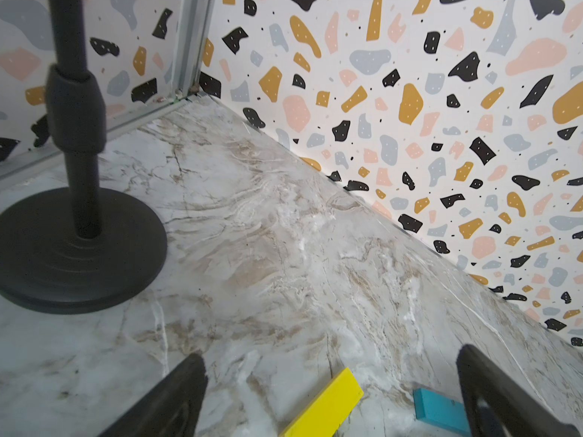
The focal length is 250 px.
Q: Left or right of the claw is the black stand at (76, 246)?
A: left
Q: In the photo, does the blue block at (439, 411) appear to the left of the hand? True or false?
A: False.
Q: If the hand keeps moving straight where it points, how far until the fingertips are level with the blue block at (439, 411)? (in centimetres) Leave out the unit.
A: 10.7
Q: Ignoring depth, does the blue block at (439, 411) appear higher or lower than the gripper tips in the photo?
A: Lower.
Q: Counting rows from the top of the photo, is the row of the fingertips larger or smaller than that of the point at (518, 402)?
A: Smaller.
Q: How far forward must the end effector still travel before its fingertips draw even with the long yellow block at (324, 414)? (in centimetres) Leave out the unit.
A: 6.8
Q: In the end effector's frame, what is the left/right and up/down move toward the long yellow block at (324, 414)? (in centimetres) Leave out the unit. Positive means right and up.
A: 0.3, -16.1
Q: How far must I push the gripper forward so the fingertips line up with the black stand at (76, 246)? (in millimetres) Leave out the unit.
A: 109
